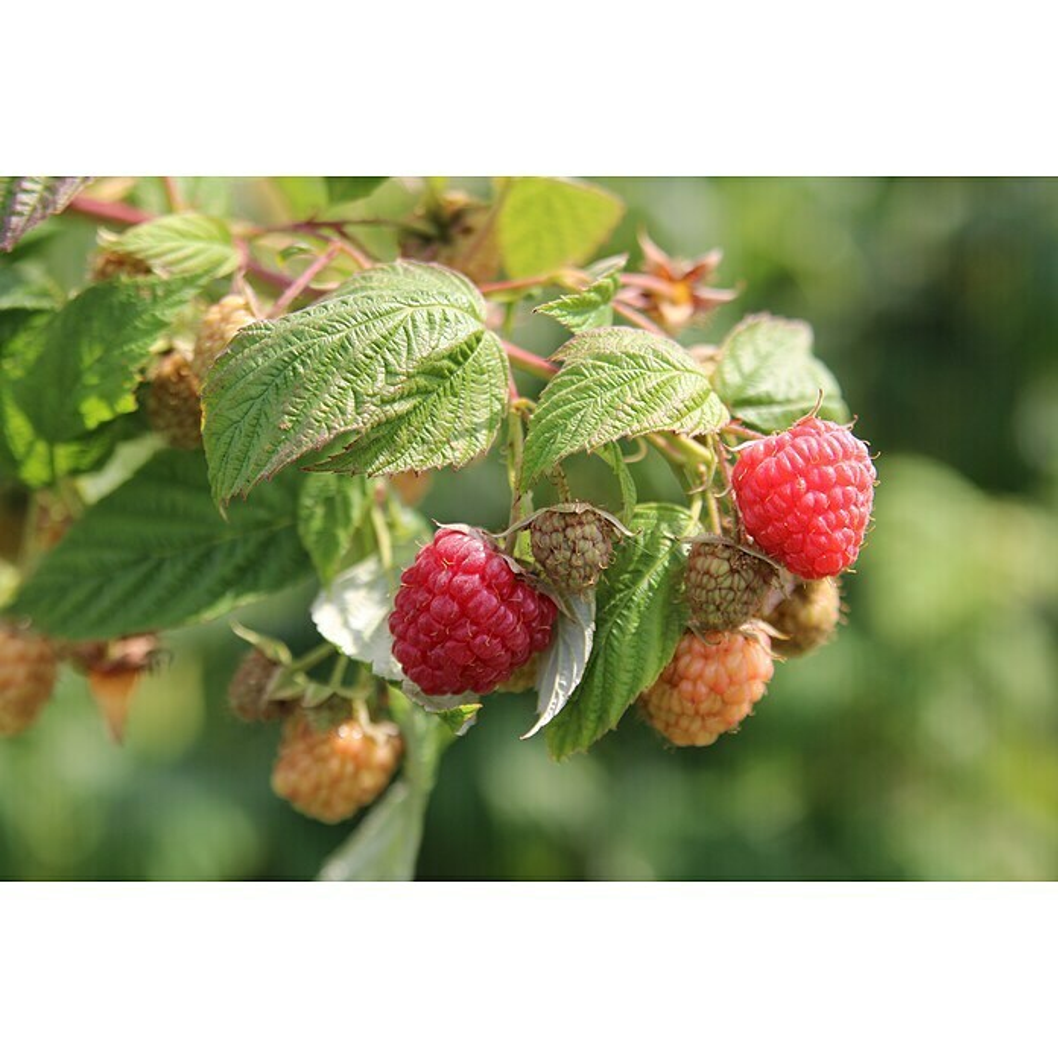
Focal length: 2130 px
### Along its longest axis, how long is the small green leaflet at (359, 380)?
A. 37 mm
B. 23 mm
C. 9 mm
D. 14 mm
A

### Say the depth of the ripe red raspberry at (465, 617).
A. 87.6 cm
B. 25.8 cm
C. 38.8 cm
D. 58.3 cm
B

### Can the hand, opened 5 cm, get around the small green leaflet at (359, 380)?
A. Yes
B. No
A

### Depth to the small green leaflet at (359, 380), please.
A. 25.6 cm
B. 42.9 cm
A

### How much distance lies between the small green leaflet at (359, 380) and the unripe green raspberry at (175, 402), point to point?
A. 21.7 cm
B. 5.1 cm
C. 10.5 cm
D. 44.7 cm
B

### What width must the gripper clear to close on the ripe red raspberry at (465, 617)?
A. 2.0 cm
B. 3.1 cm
A

